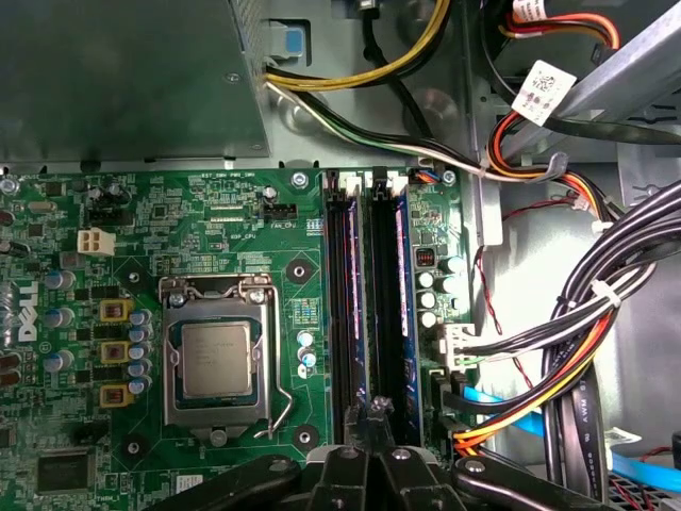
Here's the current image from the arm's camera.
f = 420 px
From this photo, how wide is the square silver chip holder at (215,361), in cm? 5.0 centimetres.
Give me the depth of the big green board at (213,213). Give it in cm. 19.8 centimetres.
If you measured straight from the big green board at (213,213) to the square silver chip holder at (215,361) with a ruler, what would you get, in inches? 2.7 inches.
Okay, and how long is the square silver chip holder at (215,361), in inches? 2.8 inches.
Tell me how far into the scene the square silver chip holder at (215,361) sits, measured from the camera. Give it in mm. 185 millimetres.
